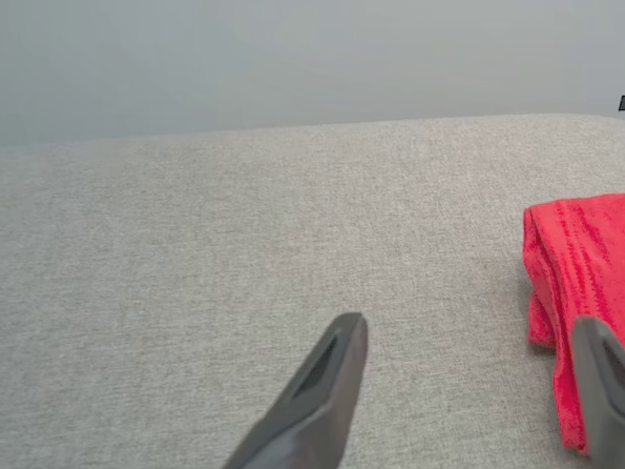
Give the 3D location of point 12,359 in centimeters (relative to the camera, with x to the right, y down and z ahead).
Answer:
(-11.9, 5.2, 24.0)

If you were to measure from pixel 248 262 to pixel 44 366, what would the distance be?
0.093 m

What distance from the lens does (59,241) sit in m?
0.308

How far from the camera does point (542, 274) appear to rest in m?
0.200

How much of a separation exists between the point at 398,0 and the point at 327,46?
92mm

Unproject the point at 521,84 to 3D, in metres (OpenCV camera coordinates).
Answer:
(0.249, -0.184, 0.601)

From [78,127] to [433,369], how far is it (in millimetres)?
600

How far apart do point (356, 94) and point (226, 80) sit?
0.144 meters

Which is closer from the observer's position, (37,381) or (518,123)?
(37,381)

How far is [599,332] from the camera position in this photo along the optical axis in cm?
8.8

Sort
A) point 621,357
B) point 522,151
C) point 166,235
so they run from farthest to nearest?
point 522,151
point 166,235
point 621,357

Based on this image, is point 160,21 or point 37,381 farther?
point 160,21

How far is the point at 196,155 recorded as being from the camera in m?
0.394

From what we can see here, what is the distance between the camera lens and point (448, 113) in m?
0.632

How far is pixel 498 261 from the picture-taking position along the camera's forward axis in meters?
0.253

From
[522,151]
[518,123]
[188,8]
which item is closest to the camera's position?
[522,151]

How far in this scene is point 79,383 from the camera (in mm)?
225

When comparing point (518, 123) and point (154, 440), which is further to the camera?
point (518, 123)

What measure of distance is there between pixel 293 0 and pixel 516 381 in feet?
1.634

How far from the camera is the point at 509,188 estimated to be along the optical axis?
1.017 feet

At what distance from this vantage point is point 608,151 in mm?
352

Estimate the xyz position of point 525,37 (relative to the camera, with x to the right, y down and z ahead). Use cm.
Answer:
(24.0, -22.7, 56.9)

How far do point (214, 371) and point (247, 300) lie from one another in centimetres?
4.1
